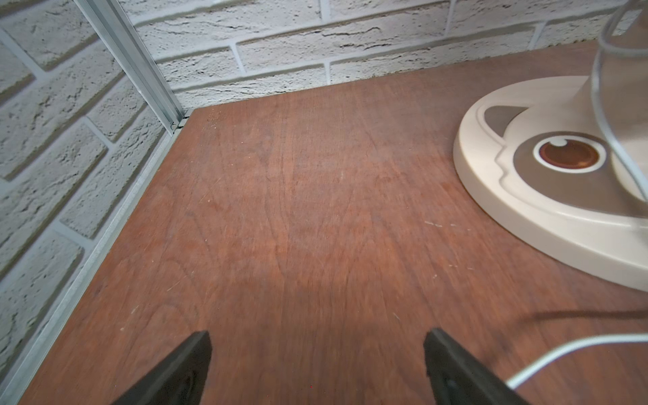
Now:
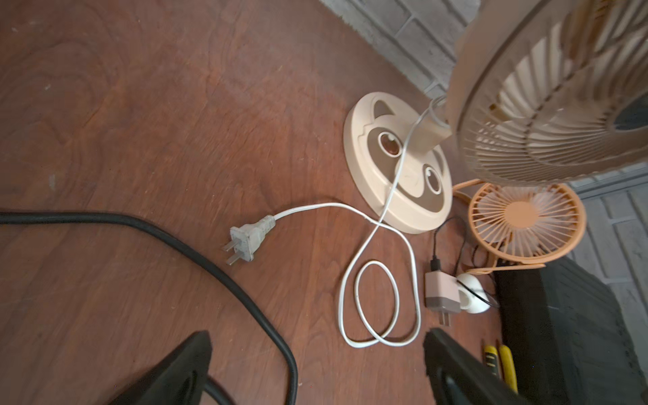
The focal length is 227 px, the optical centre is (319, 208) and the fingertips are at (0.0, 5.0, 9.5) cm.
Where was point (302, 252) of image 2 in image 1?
out of view
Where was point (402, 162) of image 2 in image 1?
[630, 164]
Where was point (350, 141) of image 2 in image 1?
[489, 196]
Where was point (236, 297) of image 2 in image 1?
out of view
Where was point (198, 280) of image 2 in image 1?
out of view
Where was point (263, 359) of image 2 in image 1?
out of view
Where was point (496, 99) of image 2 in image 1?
out of view
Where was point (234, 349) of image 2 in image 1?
out of view
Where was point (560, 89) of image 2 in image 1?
out of view
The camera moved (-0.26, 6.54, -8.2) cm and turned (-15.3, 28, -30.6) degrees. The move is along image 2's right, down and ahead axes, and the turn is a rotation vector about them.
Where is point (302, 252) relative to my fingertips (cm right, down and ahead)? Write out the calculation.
In image 1: out of view, so can't triangulate
Estimated depth ≈ 22.7 cm
Right of the camera ≈ -1.7 cm
Down from the camera ≈ 4.1 cm
Offset = (right, down, depth) − fingertips = (-1.7, 4.1, 22.7) − (0.0, 5.0, 9.5) = (-1.7, -0.9, 13.2) cm
Is that point where the fingertips would close? no
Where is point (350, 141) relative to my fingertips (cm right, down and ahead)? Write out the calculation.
In image 1: (489, 196)
Lens distortion: small, but non-square pixels can throw off triangulation
Estimated depth ≈ 29.4 cm
Right of the camera ≈ 4.0 cm
Down from the camera ≈ -8.1 cm
Offset = (right, down, depth) − fingertips = (4.0, -8.1, 29.4) − (0.0, 5.0, 9.5) = (4.0, -13.1, 19.9) cm
Is that point where the fingertips would close? no
